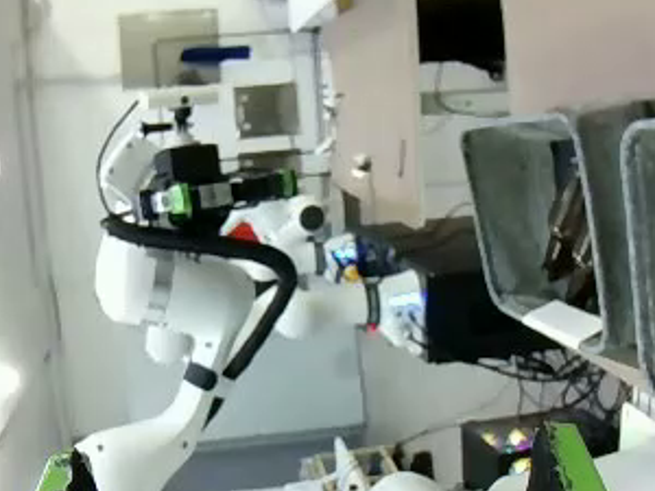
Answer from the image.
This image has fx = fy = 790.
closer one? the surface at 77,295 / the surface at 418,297 the surface at 418,297
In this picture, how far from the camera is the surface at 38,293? 5.23m
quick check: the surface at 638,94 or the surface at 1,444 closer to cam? the surface at 638,94
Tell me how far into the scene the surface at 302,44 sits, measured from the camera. 5.74m
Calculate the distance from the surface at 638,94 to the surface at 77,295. 5.39m
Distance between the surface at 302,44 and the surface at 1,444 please 3.49m
